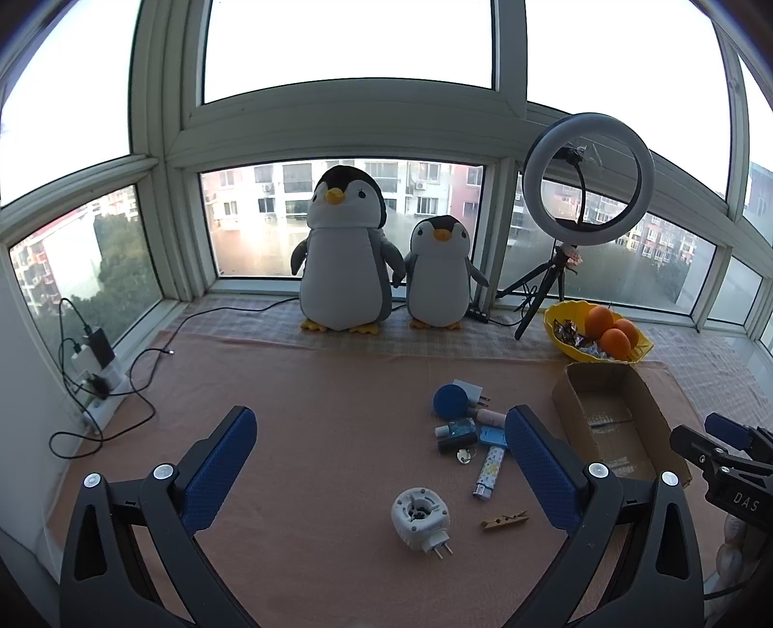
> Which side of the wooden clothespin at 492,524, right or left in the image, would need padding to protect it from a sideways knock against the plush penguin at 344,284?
left
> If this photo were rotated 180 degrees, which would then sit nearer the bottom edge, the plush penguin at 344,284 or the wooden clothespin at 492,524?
the plush penguin
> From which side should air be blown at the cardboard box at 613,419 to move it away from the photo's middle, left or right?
left
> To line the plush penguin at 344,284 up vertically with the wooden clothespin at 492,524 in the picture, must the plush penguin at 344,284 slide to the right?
yes
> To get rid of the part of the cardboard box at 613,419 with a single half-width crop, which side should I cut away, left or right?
right
